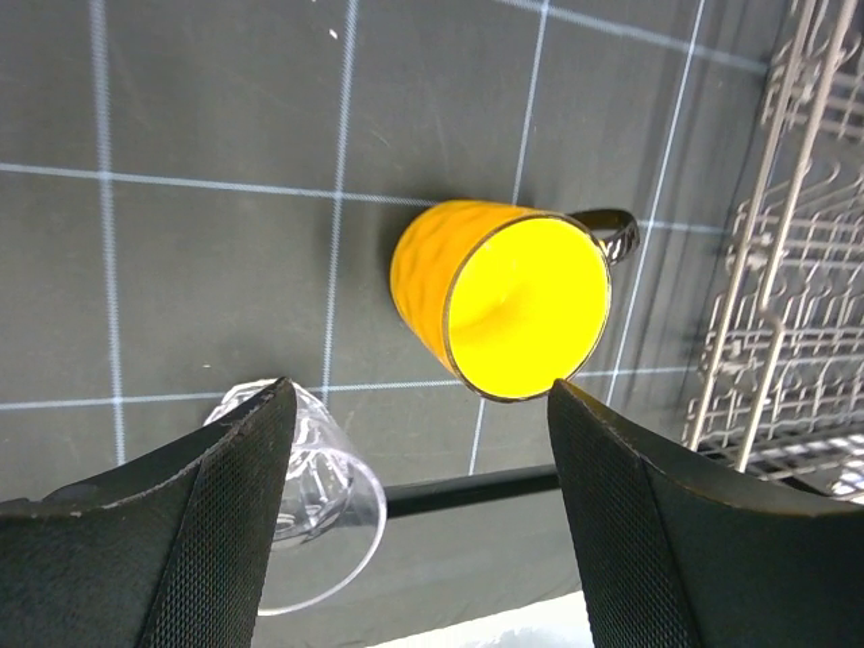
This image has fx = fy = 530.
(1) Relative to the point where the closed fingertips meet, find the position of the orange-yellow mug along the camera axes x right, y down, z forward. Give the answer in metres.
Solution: [0.043, -0.044, 0.165]
